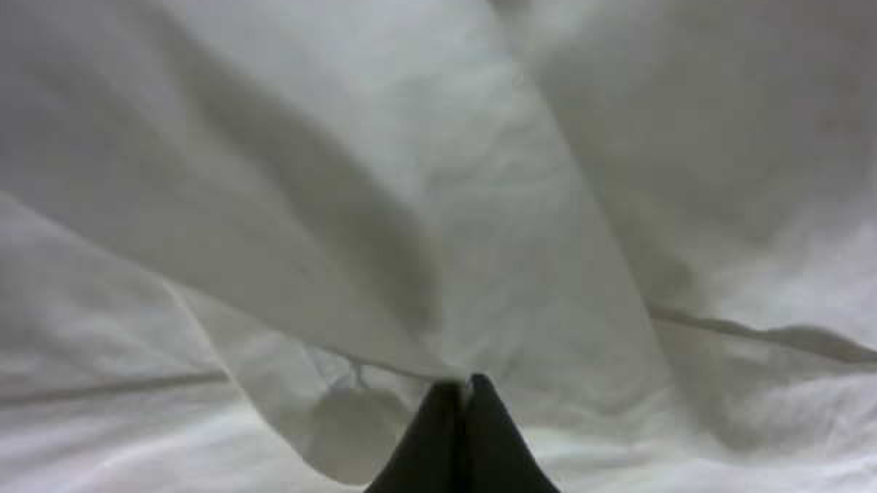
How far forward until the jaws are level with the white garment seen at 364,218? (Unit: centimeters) 1.6cm
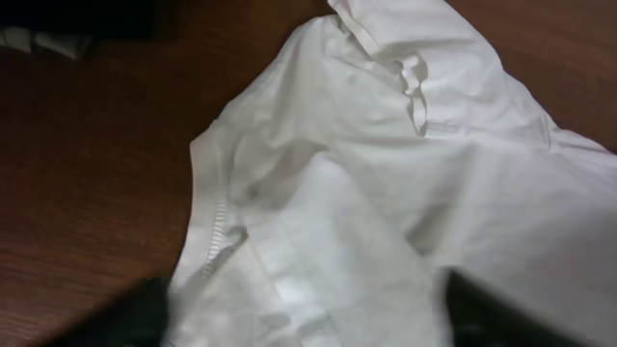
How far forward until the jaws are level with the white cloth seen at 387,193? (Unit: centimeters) 12.0cm
